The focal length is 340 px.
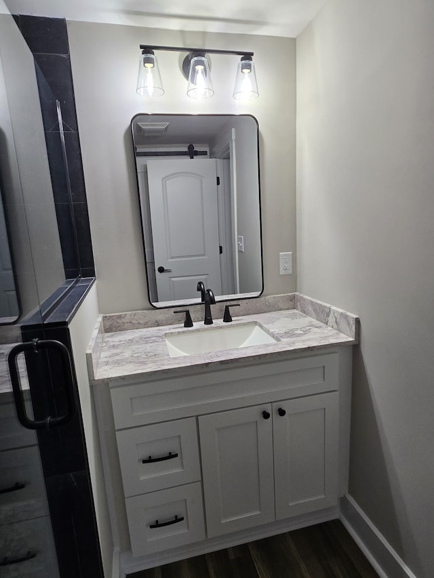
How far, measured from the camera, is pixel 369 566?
136cm

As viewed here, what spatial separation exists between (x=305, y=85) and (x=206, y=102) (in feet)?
1.55

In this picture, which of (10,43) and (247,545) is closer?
(10,43)

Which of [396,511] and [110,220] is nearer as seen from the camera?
[396,511]

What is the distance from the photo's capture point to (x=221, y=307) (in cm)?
178

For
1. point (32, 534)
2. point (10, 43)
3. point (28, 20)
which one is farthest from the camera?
point (28, 20)

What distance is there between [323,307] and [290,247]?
401 millimetres

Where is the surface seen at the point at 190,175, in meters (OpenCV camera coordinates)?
(-0.12, -0.54, 1.62)

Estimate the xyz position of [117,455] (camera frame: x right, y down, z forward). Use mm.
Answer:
(-380, 638, 1301)

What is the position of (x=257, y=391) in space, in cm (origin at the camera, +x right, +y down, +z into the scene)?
(16, 41, 135)

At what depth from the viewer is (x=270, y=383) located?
1.36 metres

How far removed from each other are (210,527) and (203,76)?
1906 millimetres

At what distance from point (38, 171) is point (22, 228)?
375 mm

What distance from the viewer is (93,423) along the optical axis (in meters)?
1.22

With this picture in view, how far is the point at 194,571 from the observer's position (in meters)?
1.38

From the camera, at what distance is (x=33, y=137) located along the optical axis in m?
1.21

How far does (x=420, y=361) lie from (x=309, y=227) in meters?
0.83

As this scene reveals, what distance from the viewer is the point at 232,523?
4.60 feet

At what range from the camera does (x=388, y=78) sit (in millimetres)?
1095

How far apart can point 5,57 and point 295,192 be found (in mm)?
1306

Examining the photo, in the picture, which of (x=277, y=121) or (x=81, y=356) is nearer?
(x=81, y=356)

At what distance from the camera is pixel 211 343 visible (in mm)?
1646

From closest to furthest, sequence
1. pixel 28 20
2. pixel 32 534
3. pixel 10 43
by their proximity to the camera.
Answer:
pixel 32 534 < pixel 10 43 < pixel 28 20
